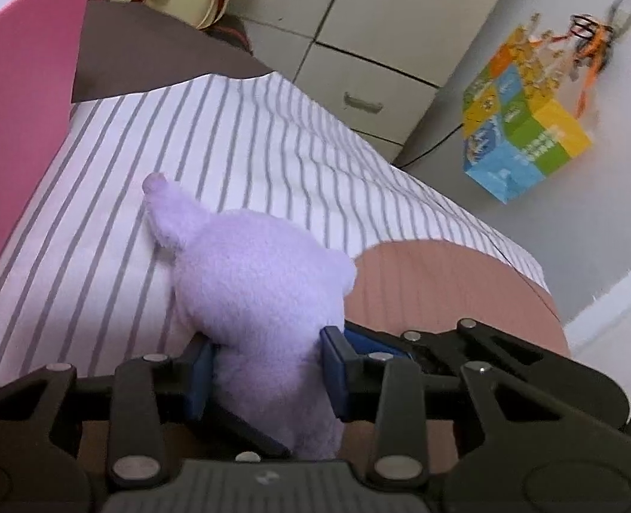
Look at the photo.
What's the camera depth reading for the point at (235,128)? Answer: 266 mm.
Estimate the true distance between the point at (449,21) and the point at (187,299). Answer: 929 mm.
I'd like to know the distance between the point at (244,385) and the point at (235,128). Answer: 180 mm.
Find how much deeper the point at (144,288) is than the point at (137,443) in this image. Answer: 113 mm.
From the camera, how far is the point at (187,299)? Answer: 145 mm.
